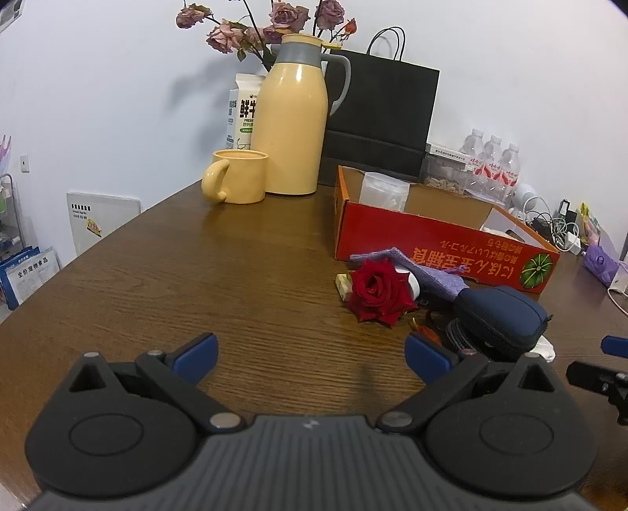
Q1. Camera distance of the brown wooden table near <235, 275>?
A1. 0.279 m

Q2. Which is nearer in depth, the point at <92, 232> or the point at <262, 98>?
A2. the point at <262, 98>

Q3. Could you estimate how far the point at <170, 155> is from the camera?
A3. 0.774 m

